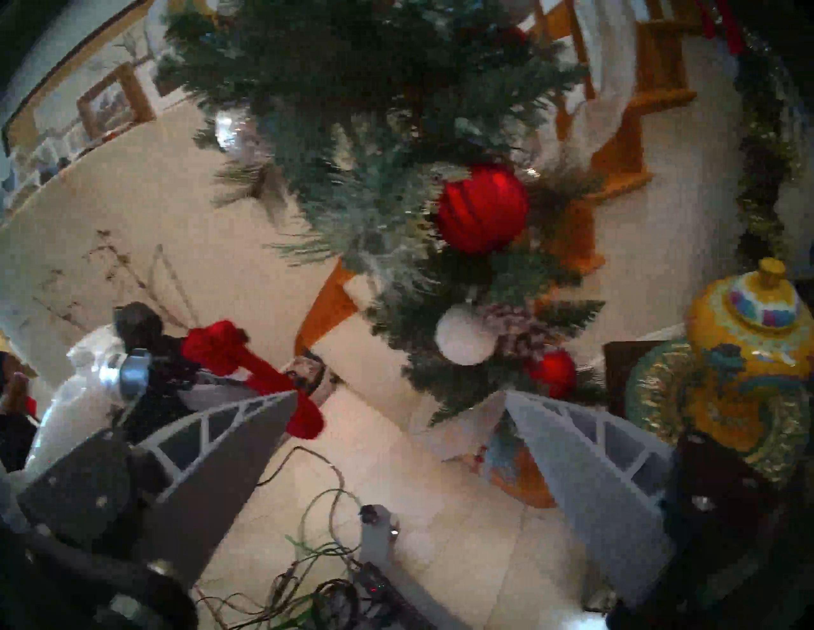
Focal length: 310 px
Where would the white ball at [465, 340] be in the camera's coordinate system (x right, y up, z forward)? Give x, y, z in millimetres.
(66, -29, 319)
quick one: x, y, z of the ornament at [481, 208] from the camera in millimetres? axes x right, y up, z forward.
(61, 78, 229)
